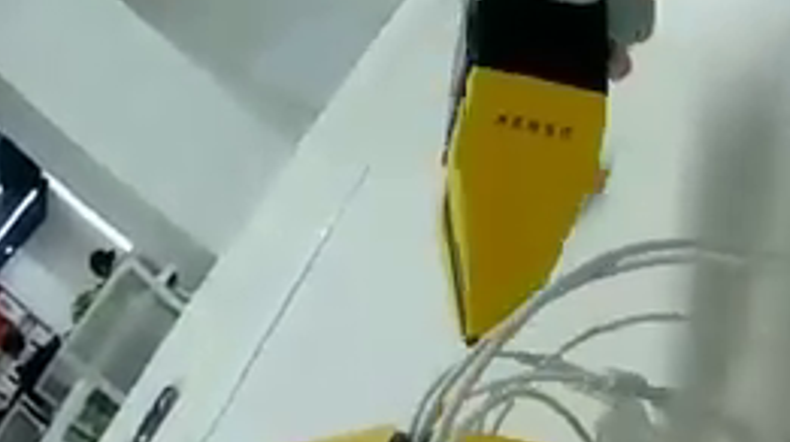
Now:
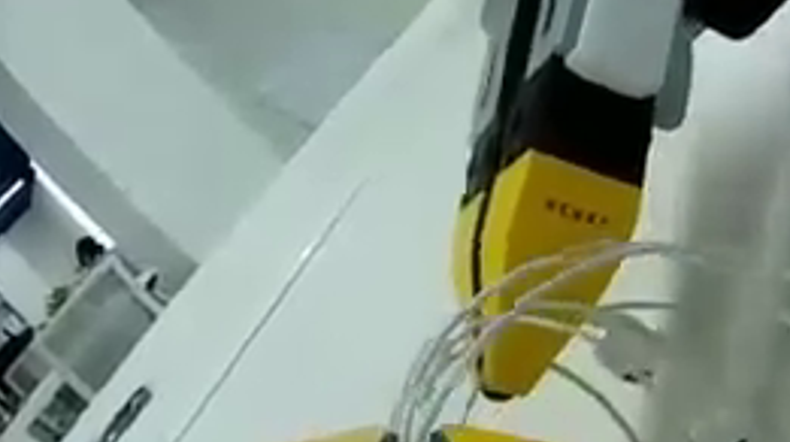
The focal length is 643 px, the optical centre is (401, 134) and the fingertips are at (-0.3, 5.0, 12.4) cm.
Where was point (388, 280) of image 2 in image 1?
[398, 259]
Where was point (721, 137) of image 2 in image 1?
[728, 114]
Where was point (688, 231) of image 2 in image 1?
[701, 223]
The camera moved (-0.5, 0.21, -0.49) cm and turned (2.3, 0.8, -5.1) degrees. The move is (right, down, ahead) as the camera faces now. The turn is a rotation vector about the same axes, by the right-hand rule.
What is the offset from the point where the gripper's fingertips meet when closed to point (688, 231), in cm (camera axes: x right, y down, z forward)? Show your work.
In image 1: (701, 223)
Lens distortion: too large to triangulate
Estimated depth ≈ 19.8 cm
Right of the camera ≈ 9.6 cm
Down from the camera ≈ 3.2 cm
From the fingertips = (right, down, depth) − fingertips = (9.6, 3.2, 19.8) − (-0.3, 5.0, 12.4) = (9.9, -1.8, 7.4) cm
Would closing now pinch that exact spot? no
